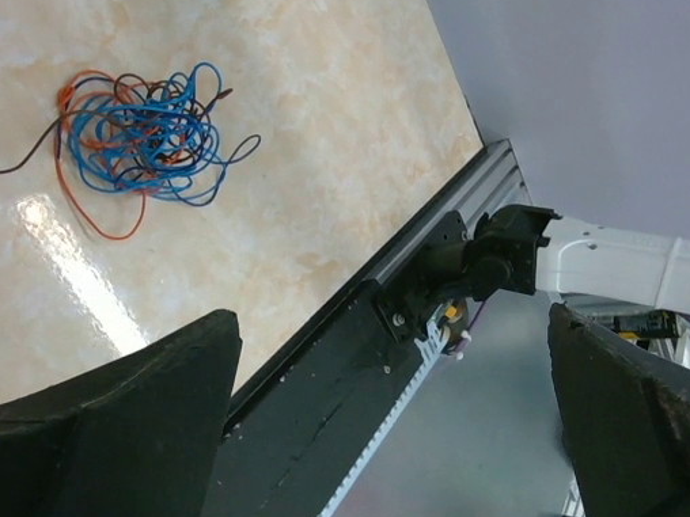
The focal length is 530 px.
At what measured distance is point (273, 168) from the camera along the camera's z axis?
467 mm

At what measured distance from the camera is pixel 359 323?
51.7cm

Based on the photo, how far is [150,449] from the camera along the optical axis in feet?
0.33

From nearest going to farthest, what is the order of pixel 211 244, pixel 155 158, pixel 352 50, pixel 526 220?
pixel 155 158, pixel 211 244, pixel 526 220, pixel 352 50

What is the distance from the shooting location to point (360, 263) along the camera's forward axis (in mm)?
534

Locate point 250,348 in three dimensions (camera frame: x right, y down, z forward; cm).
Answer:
(-7.4, 7.1, 43.0)

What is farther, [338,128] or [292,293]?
[338,128]

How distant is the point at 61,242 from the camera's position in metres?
0.34

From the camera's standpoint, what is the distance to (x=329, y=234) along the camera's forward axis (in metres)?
0.51

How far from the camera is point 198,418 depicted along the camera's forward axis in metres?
0.12

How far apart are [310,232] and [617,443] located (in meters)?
0.41

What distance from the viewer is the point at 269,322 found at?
446 millimetres

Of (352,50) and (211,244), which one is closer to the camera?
(211,244)

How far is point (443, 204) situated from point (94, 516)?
0.60 metres

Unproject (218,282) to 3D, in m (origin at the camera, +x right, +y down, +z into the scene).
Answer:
(-0.097, 0.019, 0.415)

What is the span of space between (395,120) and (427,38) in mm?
152

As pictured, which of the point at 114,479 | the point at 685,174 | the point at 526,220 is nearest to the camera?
the point at 114,479

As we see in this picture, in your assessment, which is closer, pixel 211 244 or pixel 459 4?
pixel 211 244

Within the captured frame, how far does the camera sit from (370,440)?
0.51 metres

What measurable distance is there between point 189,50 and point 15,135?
0.15 metres

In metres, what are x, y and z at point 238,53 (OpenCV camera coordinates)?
(-0.090, -0.174, 0.454)

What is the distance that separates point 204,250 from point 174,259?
0.084ft

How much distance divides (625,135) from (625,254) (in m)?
0.34
